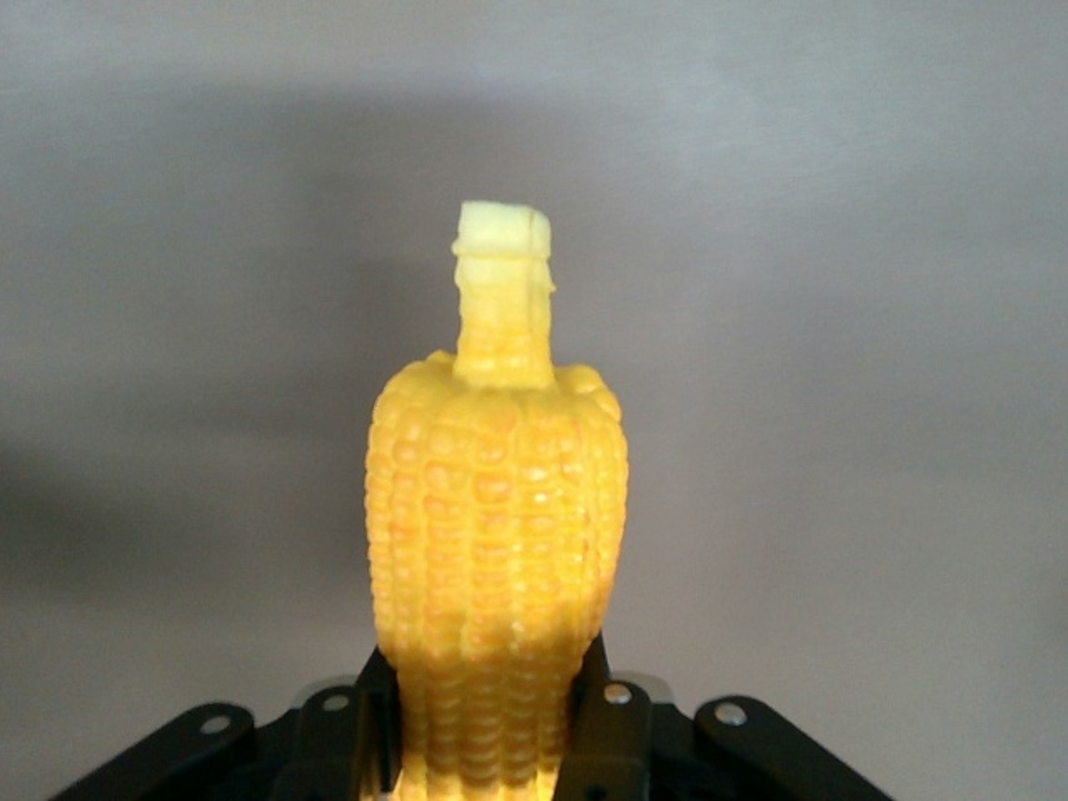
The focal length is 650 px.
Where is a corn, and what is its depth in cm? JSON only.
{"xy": [498, 446], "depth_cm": 10.6}
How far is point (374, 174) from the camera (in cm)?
25.4
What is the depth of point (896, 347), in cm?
27.8
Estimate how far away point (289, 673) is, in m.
0.361
